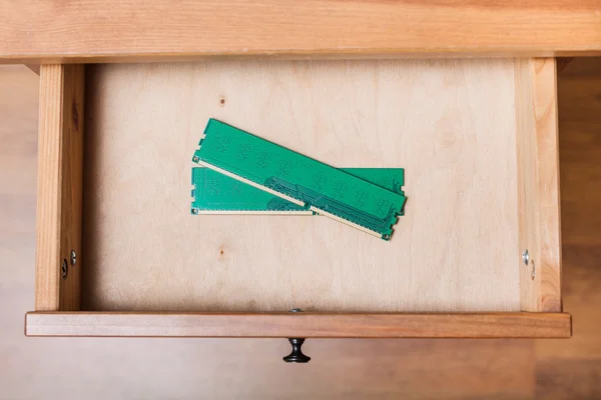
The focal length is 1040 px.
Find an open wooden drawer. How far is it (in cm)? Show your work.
Location: (298, 259)
Opposite edges: (38, 207), (555, 199)
Size in the image = sqrt((555 - 38)**2 + (207 - 199)**2) = 517 px
Actual size ~ 33.0 cm
Depth = focal length * actual size / size in the image = 1040 * 33.0 / 517 = 66.4 cm
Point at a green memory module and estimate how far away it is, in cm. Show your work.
Location: (298, 178)
Opposite edges: (200, 140), (395, 218)
Size in the image = sqrt((395 - 200)**2 + (218 - 140)**2) = 210 px
Actual size ~ 13.3 cm
Depth = focal length * actual size / size in the image = 1040 * 13.3 / 210 = 65.9 cm
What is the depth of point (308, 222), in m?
0.665
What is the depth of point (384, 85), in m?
0.671
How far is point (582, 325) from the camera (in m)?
0.769
